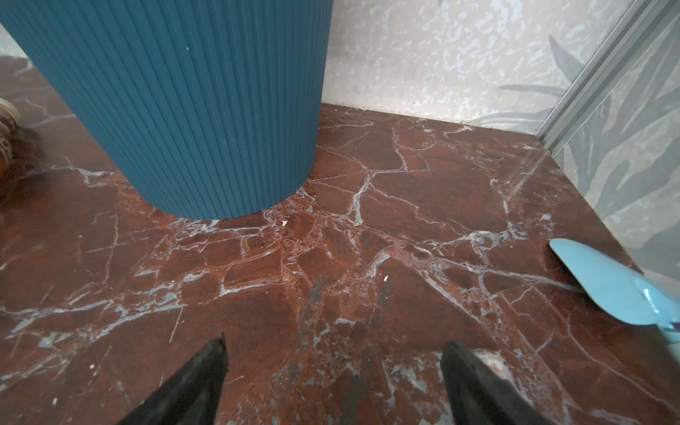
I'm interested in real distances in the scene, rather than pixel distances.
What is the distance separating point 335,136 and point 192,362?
0.958 ft

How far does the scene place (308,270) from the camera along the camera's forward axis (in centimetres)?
19.6

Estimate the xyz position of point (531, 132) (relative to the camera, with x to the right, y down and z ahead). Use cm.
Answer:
(35.1, -13.4, 41.7)

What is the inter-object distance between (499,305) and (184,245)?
26.3 centimetres

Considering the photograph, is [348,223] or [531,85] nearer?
[348,223]

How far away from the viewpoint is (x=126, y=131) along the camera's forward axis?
15.5cm

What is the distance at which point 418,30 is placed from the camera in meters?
0.35

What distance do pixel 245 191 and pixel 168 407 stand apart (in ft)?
0.53

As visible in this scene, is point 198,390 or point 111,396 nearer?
point 198,390

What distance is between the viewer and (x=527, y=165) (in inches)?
12.66

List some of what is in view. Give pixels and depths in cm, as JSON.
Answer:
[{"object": "light-blue trowel", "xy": [606, 287], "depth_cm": 18.7}]

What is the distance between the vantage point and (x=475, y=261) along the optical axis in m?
0.22

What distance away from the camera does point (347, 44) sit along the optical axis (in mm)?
368

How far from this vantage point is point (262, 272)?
192 mm

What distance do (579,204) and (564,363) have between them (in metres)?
0.20

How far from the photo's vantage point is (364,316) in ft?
0.58

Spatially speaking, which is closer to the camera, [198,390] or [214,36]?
[198,390]

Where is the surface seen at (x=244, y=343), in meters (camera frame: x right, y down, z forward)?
(-0.057, 0.081, 0.159)
